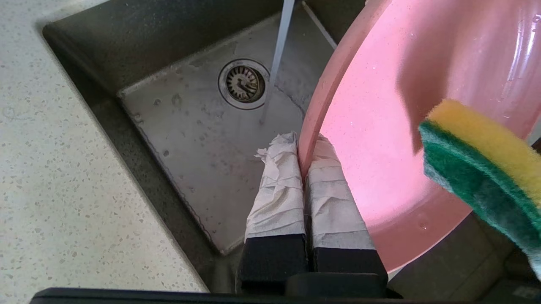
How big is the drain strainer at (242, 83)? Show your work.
Real span ≈ 9.7 cm
Edge pixels: (218, 79), (265, 88)
Span in pixels = √((265 - 218)² + (88 - 79)²) = 48 px
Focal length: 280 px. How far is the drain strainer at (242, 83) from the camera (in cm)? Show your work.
Depth = focal length · real span / span in pixels = 280 · 9.7 / 48 = 56.6 cm
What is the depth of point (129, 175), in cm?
29.9
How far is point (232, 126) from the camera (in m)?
0.55
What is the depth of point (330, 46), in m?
0.64
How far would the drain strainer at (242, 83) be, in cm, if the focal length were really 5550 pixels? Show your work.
Depth = focal length · real span / span in pixels = 5550 · 9.7 / 48 = 1121.6 cm
